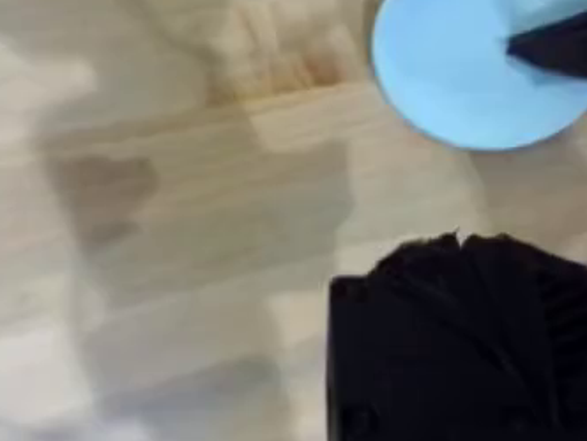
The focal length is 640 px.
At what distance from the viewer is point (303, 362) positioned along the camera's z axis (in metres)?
0.368

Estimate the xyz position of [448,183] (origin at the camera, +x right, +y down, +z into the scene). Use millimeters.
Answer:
(91, -22, 374)

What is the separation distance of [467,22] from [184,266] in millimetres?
192

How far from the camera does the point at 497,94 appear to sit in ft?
1.126

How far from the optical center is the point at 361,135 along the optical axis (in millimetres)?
349

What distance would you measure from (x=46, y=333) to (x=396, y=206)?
195 mm

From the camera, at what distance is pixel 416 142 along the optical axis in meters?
0.361

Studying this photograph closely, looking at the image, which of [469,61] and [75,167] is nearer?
[75,167]

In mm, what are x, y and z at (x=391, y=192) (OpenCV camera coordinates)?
(56, -16, 363)

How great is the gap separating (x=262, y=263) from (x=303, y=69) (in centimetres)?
10.4

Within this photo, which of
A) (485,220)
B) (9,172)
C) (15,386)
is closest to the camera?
(9,172)

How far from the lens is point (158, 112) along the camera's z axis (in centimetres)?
31.0

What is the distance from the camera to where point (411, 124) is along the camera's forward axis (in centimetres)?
35.6

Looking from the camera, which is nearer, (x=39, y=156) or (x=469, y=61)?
(x=39, y=156)

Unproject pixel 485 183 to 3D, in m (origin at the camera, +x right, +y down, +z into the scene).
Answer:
(0.115, -0.022, 0.383)

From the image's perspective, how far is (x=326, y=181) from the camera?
34.8 centimetres

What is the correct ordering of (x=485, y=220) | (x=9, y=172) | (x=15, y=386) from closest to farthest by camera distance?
(x=9, y=172), (x=15, y=386), (x=485, y=220)

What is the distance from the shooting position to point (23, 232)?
0.994 ft

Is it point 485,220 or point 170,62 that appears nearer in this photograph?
point 170,62

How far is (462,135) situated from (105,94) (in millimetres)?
188

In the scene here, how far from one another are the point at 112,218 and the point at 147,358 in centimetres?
7.6

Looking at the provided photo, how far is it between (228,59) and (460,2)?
121 mm

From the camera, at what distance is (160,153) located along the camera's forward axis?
31.5 centimetres
